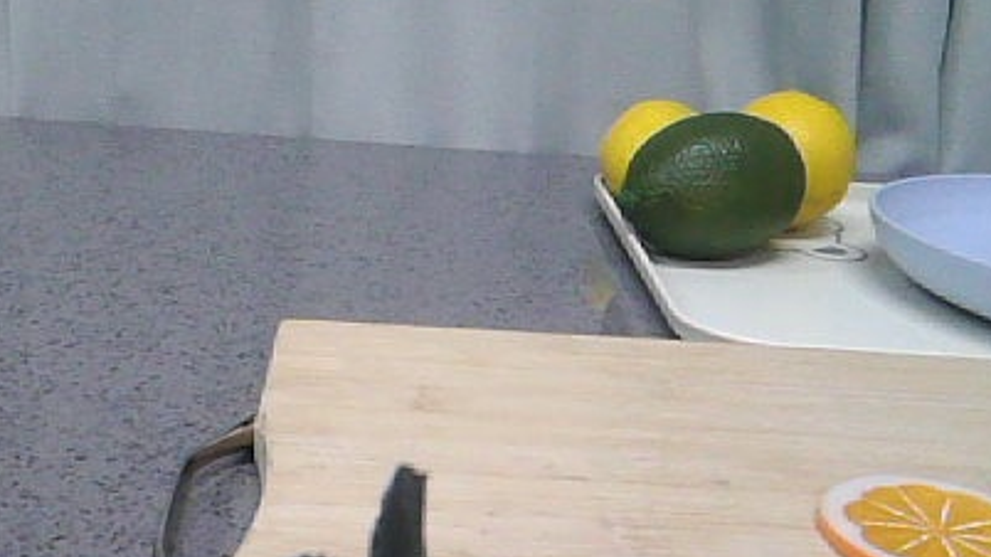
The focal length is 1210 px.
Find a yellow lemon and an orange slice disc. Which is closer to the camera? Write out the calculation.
Yellow lemon: pixel (814, 124), depth ≈ 58.1 cm
Orange slice disc: pixel (952, 543), depth ≈ 29.0 cm
Comparison: 29.0 < 58.1
Closer to the camera: orange slice disc
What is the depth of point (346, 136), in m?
0.763
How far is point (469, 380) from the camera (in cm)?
37.1
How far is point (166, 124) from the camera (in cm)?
75.8
